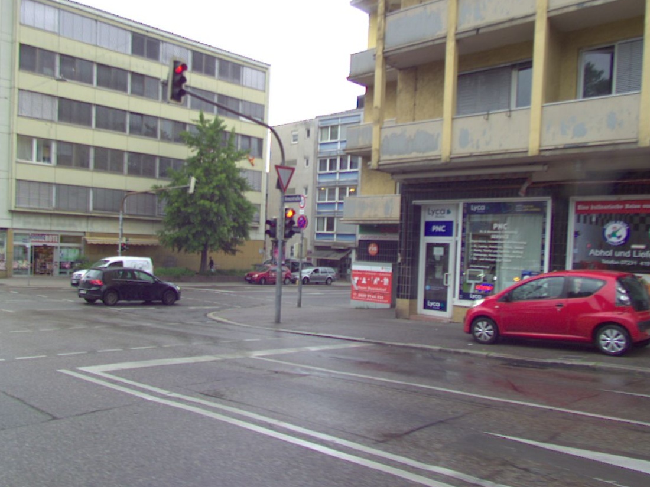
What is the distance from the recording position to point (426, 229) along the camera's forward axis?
17282mm

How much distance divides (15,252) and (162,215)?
11737mm

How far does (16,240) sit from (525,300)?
36.6 meters

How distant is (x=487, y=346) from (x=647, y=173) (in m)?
5.16

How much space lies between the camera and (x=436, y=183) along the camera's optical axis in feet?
54.4

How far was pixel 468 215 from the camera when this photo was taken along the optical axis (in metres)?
16.2

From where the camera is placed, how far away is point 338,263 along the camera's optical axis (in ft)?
183

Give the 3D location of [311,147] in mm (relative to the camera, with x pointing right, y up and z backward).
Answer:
(-1436, 9109, -58287)

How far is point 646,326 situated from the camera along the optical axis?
10656 mm

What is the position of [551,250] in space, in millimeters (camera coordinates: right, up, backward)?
(5299, -181, -14703)

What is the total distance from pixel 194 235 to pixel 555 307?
111 feet

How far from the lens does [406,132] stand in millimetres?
15489

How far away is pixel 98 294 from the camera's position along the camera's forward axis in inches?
826

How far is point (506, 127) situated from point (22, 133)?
1361 inches

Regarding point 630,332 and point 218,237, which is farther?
point 218,237

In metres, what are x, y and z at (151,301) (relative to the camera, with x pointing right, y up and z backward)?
(-6.89, -2.24, -22.71)

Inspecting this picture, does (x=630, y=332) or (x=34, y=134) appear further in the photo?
(x=34, y=134)

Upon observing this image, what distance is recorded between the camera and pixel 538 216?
15063 mm

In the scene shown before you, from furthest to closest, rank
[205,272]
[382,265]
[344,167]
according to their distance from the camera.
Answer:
[344,167], [205,272], [382,265]

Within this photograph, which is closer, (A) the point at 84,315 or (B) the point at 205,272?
(A) the point at 84,315

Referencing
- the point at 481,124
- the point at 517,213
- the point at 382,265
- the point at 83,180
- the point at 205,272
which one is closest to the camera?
the point at 481,124

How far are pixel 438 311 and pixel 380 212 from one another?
24.0ft

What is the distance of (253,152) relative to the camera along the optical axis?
5402 cm
